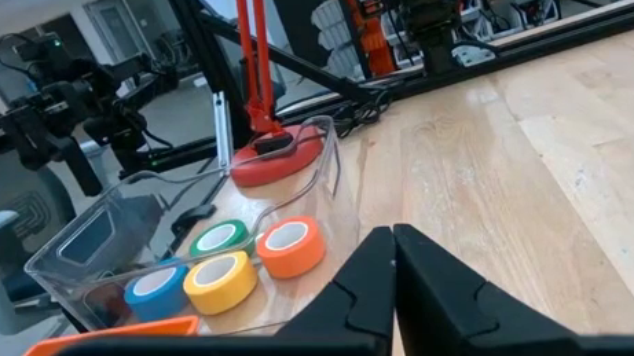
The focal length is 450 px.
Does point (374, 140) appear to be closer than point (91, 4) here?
Yes

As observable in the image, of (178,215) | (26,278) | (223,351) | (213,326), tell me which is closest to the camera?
(223,351)

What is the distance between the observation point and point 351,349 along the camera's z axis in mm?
35

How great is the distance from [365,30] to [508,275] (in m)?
2.684

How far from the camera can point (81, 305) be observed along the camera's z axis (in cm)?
41.4

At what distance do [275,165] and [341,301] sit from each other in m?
0.543

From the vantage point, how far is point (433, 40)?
2.236ft

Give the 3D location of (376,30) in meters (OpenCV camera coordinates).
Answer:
(0.376, -0.927, 2.757)

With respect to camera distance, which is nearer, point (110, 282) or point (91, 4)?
point (110, 282)

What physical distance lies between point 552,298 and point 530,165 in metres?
0.176

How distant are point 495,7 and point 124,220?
2211 millimetres

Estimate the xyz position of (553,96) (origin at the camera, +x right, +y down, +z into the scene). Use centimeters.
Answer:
(29.4, -10.1, 52.9)

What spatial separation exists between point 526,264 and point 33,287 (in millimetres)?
1551

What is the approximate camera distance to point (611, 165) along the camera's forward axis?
367mm

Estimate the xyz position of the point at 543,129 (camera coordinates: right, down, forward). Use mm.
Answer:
(248, -52, 466)

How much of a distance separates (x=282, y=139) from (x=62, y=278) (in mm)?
302

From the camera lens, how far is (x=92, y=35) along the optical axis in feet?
16.401

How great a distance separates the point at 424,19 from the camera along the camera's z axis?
65.5 centimetres

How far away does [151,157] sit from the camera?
0.881 metres

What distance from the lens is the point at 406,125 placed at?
0.622 metres

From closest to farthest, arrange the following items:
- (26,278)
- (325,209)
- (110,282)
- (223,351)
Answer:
1. (223,351)
2. (110,282)
3. (325,209)
4. (26,278)

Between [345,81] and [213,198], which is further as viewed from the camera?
[345,81]

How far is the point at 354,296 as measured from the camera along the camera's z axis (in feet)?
0.224
